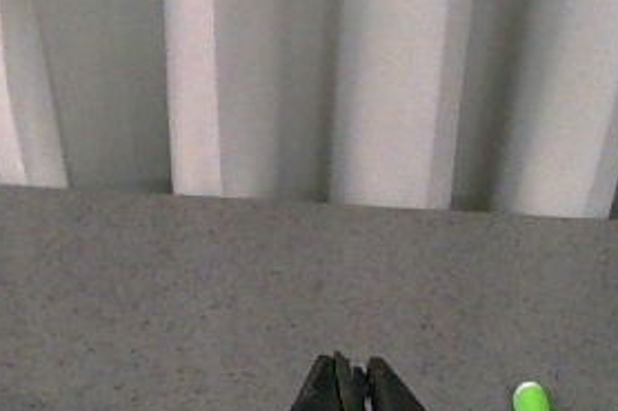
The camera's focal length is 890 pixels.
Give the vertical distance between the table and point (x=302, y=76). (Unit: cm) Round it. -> Its height is 7 centimetres.
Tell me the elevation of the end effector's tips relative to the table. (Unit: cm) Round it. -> The tips are 24 centimetres up.
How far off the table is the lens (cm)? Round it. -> It's 32 centimetres up.
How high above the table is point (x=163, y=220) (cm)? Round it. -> Its height is 0 centimetres.
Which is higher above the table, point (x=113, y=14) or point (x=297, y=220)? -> It's point (x=113, y=14).
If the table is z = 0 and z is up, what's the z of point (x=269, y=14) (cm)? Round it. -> It's 12 centimetres up.
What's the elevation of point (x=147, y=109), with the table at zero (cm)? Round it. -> It's 5 centimetres up.
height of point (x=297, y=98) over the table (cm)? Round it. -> It's 6 centimetres up.
